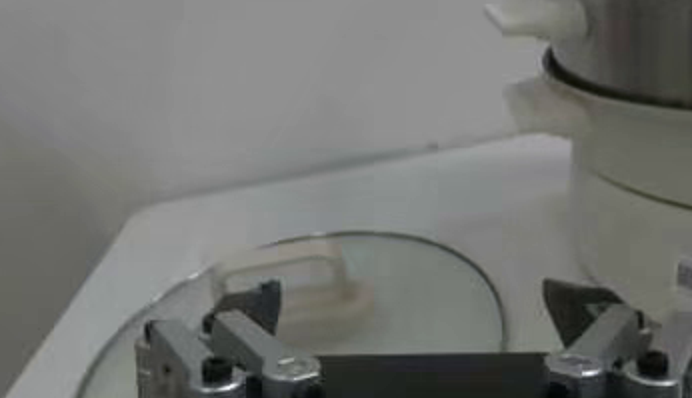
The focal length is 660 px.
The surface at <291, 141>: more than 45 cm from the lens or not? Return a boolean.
true
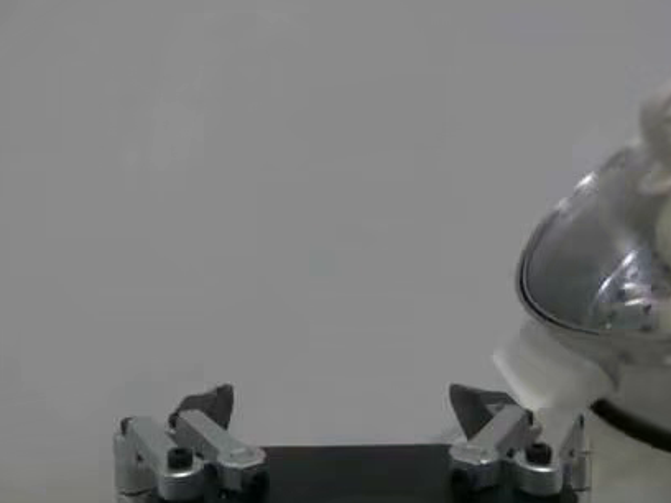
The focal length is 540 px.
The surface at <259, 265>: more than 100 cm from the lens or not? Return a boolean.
false
